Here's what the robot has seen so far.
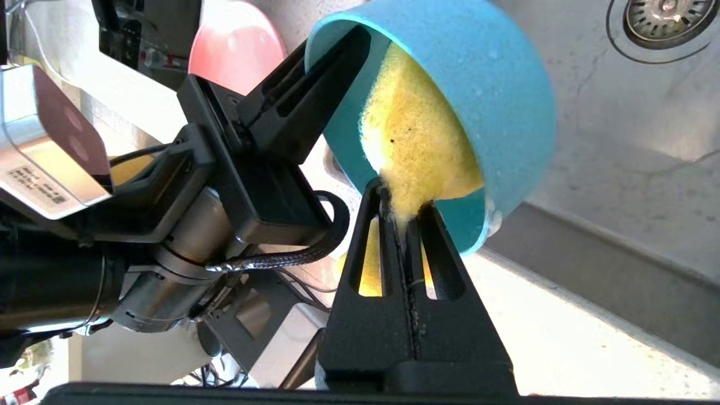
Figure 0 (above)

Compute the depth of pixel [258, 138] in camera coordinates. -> 17.1 cm.
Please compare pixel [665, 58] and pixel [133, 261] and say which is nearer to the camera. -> Pixel [133, 261].
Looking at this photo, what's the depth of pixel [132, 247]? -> 18.5 cm.
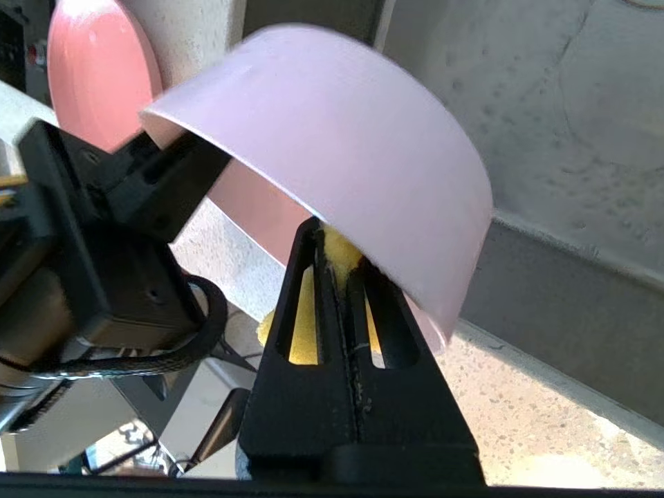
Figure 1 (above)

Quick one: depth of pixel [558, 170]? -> 44.6 cm.
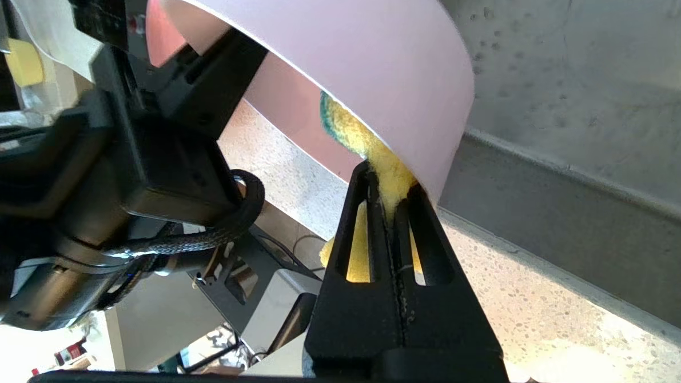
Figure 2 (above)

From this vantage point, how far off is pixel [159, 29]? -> 48.6 cm.
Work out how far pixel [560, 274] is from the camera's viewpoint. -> 28.4 cm.
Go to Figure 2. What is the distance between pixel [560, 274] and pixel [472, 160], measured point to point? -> 19.6 cm.
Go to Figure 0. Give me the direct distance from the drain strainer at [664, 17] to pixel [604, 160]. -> 16.3 cm.
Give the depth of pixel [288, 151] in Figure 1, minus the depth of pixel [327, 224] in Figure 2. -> -31.3 cm.
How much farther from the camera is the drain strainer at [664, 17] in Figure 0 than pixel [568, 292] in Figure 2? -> 12.4 cm.
